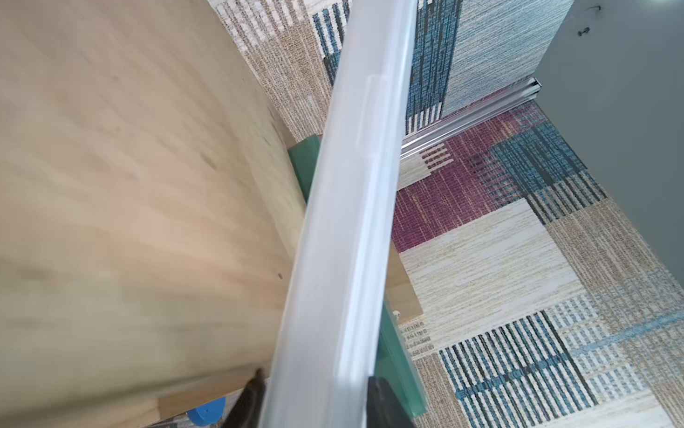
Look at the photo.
**Question:** Let me know the depth of point (524, 36).
**Answer:** About 60.3 cm.

**Question:** Let me know the depth of point (144, 91).
**Answer:** About 8.0 cm.

**Question:** Let me know the depth of point (92, 156).
**Answer:** About 5.7 cm.

**Question:** Let me know the depth of point (313, 223).
**Answer:** About 8.1 cm.

**Question:** Let me know the depth of point (680, 94).
**Answer:** About 162.6 cm.

**Question:** Let me know the depth of point (677, 424).
**Answer:** About 54.8 cm.

**Question:** What is the depth value of point (263, 31)?
**Answer:** Looks like 40.0 cm.

**Question:** How far from point (680, 94) is point (677, 424)?
**Answer:** Straight line: 174.7 cm.

